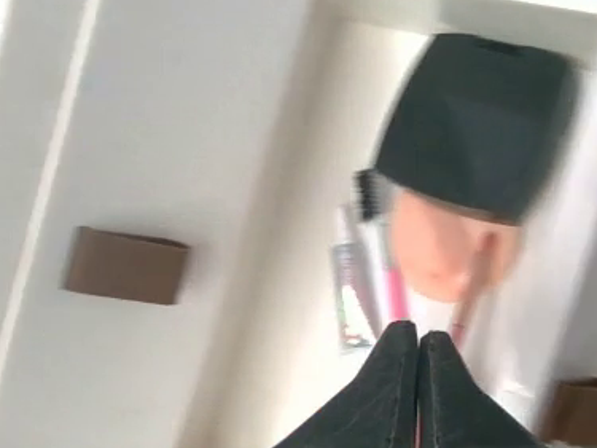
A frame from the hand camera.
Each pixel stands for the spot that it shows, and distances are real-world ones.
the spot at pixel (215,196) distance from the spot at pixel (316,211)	0.078 metres
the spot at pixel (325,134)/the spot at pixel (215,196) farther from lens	the spot at pixel (325,134)
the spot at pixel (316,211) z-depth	0.323 metres
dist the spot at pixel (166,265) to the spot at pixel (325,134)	0.118 metres
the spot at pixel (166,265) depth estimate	0.237 metres
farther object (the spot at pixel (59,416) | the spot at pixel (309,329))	the spot at pixel (309,329)
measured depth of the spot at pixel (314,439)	0.086 metres
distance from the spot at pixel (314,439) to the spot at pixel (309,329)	0.236 metres
